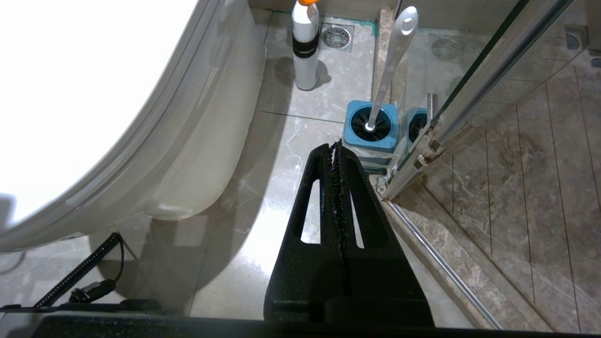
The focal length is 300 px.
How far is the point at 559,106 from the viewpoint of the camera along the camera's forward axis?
75.6cm

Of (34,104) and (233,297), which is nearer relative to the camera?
(34,104)

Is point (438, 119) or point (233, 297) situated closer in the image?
point (438, 119)

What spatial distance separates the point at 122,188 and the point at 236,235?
0.377 meters

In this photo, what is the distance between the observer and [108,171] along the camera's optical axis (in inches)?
11.94

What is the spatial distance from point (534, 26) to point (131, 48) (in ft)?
1.220

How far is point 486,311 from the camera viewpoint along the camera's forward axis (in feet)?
1.857

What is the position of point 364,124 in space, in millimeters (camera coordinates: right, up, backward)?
(124, 91, -597)

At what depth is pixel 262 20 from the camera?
3.002ft

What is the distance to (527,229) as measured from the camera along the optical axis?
639 mm

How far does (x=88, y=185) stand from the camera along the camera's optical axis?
0.297 metres

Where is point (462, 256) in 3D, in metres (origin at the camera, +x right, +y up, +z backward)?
(0.323, -0.172, -0.600)

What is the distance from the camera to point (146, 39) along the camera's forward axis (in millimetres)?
325

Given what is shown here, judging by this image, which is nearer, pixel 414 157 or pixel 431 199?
pixel 414 157

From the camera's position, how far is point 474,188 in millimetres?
670

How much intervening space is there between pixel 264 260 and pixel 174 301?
208mm

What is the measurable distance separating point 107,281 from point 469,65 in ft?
2.142
